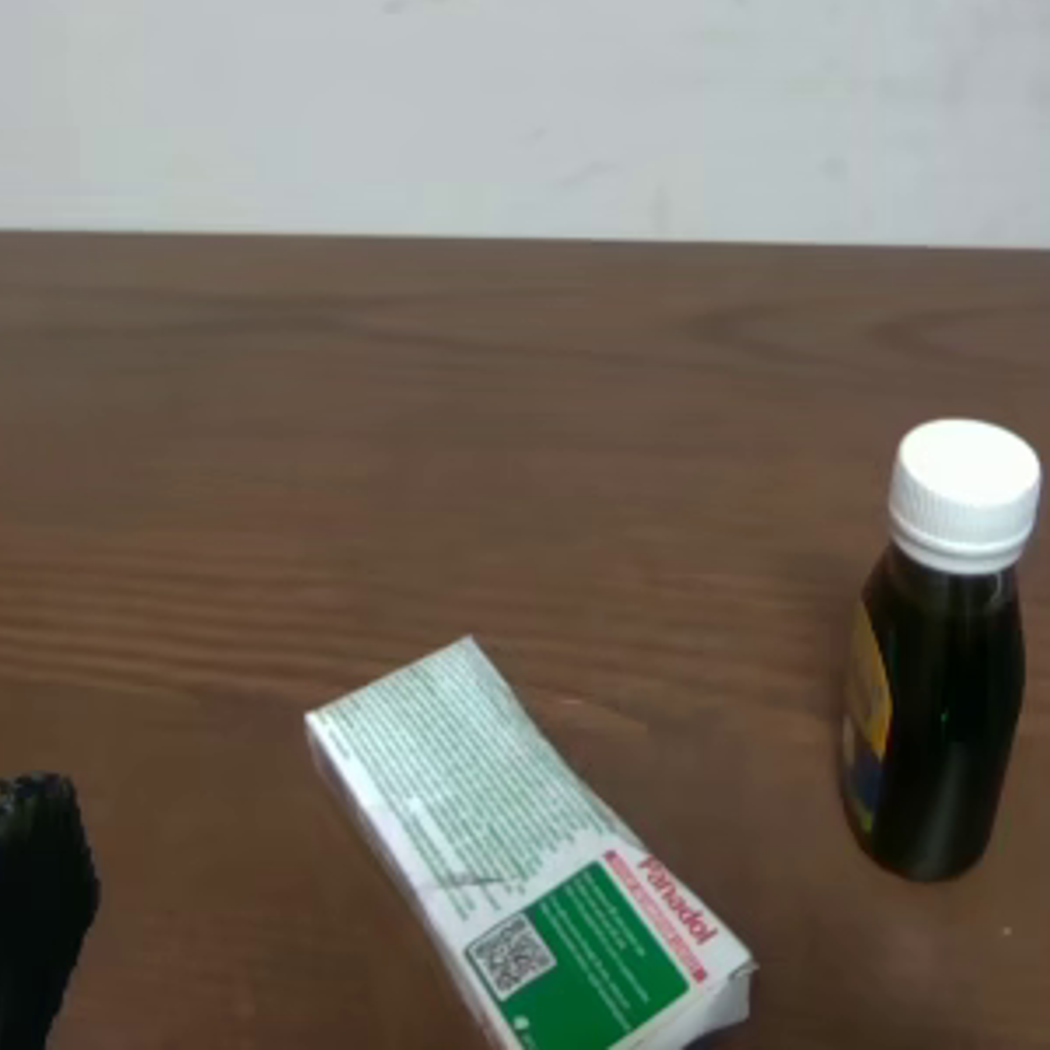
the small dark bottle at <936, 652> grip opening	37 mm
